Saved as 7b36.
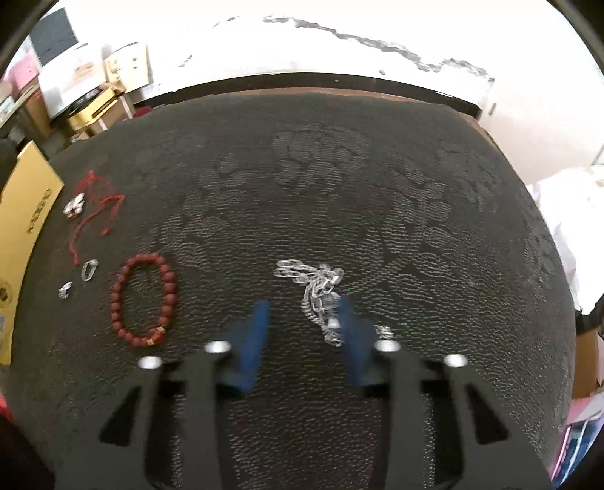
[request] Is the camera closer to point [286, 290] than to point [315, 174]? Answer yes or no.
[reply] yes
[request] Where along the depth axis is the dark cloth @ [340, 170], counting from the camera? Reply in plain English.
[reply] Estimated at 17.9 centimeters.
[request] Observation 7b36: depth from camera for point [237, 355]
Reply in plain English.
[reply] Roughly 7.6 centimeters from the viewpoint.
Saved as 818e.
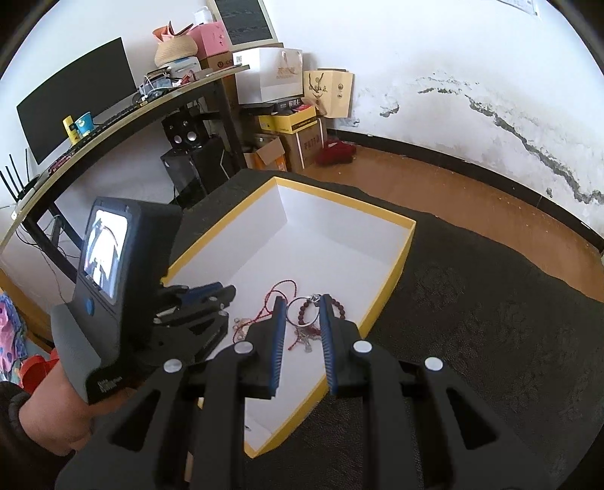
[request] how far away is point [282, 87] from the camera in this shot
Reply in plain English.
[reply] 115.1 centimeters from the camera.
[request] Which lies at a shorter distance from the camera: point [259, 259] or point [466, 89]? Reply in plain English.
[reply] Point [259, 259] is in front.
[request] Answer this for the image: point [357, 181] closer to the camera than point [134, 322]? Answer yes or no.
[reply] no
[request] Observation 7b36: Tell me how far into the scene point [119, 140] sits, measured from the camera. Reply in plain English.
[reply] About 24.0 centimeters.
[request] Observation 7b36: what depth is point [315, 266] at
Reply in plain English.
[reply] 13.9 centimeters, roughly.
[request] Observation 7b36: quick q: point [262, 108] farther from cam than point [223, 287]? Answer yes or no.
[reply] yes
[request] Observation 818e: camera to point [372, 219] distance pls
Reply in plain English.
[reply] I'd say 30.5 centimeters.
